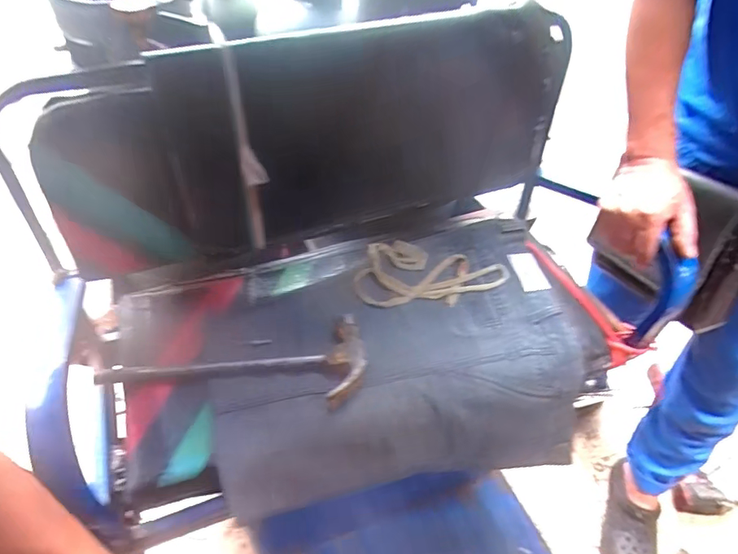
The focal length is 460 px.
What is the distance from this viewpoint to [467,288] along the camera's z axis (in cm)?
73.5

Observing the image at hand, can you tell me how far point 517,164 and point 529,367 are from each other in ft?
0.997

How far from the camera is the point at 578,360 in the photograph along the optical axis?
0.672 metres

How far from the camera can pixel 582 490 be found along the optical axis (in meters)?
1.198

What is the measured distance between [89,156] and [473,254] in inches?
21.77

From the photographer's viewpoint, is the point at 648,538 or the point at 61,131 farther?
the point at 648,538

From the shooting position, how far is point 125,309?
663 millimetres

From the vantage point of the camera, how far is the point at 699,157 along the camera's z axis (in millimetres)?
710

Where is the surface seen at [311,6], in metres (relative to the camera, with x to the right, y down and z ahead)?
(-0.115, -0.530, 0.901)

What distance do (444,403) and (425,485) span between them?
0.314 metres

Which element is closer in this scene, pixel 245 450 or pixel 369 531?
pixel 245 450

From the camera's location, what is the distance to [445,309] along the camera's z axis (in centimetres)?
71.8

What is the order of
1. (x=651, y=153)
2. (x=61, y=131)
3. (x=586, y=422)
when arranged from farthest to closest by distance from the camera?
(x=586, y=422)
(x=651, y=153)
(x=61, y=131)

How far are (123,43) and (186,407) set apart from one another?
0.440m

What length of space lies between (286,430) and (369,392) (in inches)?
4.52

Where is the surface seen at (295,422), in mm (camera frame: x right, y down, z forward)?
(-91, 178, 559)

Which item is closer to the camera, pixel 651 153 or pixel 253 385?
pixel 253 385

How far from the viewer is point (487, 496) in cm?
86.2

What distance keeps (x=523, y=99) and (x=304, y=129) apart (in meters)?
0.314

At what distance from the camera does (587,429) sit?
1.292 meters

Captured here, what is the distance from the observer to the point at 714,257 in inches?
26.59

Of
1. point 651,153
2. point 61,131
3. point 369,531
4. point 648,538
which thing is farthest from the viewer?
point 648,538

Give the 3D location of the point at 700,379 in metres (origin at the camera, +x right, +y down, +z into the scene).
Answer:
(0.621, 0.193, 0.944)
